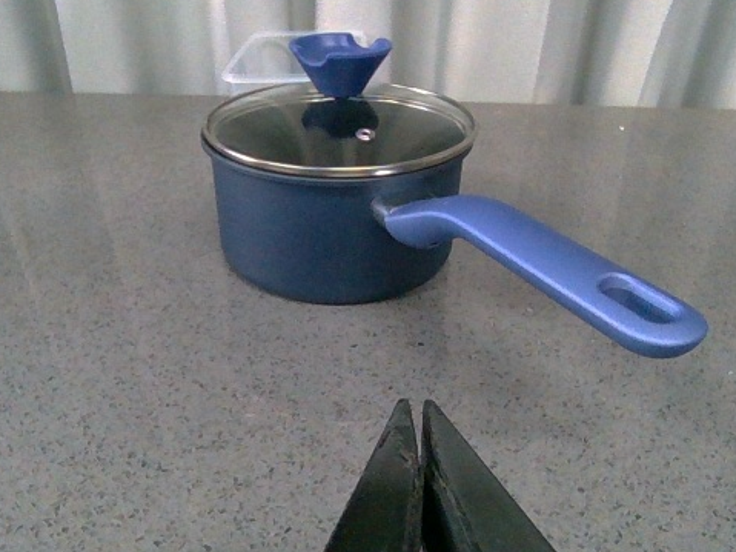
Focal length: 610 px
What's the difference between how far pixel <263, 276> is and how far pixel <228, 415> is from the camera? A rough figure will do. 3 inches
How far does pixel <16, 546> lie from the point of view of this shot? A rough figure will do. 9 inches
Please estimate how far pixel <308, 402> lies from pixel <16, 546>. A rough figure will do. 5 inches
Find out if pixel <126, 482> is farther than 6 inches from the camera yes
How far off is pixel <260, 400> from whoever took this picture? A rough figure will do. 12 inches
What's the z-distance of pixel <269, 2> from the camera? A rough figure will do. 28 inches
From this vantage point, how far off is pixel <308, 402>? A rough figure will do. 12 inches
